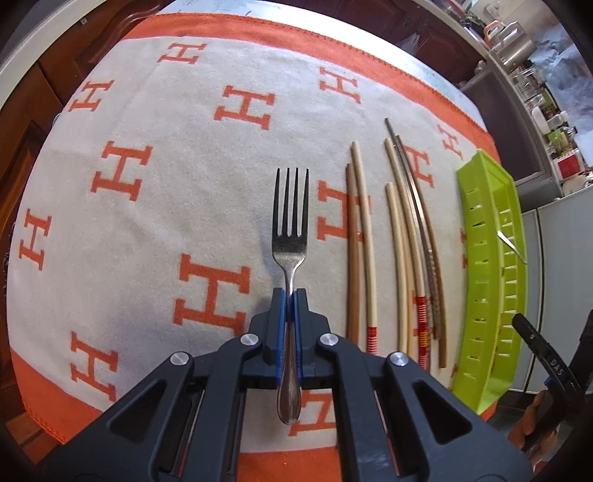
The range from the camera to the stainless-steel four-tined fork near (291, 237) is 14cm.
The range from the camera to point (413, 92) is 24cm.
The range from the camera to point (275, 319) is 9cm.
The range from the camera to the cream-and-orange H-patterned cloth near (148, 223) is 13cm.
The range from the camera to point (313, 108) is 18cm.
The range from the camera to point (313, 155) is 17cm.
